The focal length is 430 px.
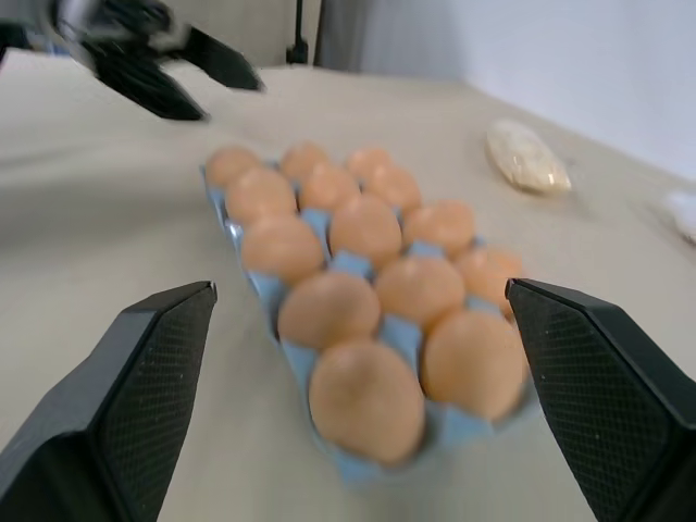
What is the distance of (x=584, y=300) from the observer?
0.08 metres

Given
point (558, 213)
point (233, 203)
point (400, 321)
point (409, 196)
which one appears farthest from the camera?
point (558, 213)

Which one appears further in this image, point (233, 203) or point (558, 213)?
point (558, 213)

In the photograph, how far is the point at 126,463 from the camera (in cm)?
6.1

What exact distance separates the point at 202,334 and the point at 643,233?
0.45 m

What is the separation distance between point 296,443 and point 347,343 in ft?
0.15

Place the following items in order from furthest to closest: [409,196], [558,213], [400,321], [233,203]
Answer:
1. [558,213]
2. [409,196]
3. [233,203]
4. [400,321]

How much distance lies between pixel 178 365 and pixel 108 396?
2.2 cm

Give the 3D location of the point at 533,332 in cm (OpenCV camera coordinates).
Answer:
(4.1, 1.6, 9.1)

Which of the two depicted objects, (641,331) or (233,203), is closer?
(641,331)

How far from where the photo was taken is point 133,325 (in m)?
0.07

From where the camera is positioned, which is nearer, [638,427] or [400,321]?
[638,427]

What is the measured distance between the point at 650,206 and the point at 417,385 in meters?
0.46

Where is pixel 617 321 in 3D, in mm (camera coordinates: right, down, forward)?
(46, 10, 71)

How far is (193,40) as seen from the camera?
321mm

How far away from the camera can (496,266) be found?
0.741 ft

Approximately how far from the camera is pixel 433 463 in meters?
0.17

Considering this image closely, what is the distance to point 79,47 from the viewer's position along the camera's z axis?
249 mm

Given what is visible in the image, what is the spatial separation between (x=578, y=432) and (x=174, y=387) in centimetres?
7.2

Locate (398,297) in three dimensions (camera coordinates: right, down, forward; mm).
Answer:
(27, 18, 202)

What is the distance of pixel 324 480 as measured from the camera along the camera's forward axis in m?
0.16

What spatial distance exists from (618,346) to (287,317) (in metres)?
0.14

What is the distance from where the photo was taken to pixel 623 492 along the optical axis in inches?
2.51
